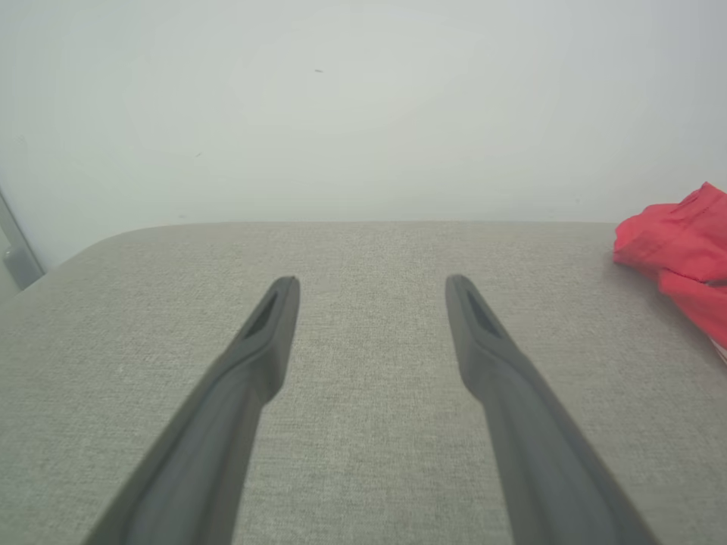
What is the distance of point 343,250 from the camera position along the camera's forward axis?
0.398 meters

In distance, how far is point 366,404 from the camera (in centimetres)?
23.4

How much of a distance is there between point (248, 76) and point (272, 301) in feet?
1.841

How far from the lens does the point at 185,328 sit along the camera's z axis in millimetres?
305

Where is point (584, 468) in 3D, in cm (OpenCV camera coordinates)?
(3.4, 3.0, 5.5)

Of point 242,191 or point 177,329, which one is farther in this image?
point 242,191

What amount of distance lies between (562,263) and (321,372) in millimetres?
253

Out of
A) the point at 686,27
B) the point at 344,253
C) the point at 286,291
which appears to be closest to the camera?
the point at 286,291

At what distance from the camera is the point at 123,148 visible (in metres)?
0.632

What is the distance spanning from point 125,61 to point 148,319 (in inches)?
18.01

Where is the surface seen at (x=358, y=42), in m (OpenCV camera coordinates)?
(-0.007, -0.322, 0.507)

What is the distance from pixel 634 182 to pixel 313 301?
22.63 inches

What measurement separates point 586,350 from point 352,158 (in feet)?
1.497

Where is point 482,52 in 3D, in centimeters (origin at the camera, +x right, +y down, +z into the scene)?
(16.6, -30.8, 49.7)

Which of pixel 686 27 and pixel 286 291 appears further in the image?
pixel 686 27

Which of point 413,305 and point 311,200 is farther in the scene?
point 311,200

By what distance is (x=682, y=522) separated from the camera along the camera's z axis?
0.168m

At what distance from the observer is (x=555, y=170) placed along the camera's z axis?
57.7 cm

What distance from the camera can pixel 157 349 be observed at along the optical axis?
0.947ft

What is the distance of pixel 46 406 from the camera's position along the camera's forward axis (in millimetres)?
254

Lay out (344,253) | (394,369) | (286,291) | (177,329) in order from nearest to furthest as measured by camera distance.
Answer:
(286,291), (394,369), (177,329), (344,253)

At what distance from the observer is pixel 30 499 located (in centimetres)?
20.3

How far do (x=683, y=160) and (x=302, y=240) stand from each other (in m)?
0.609
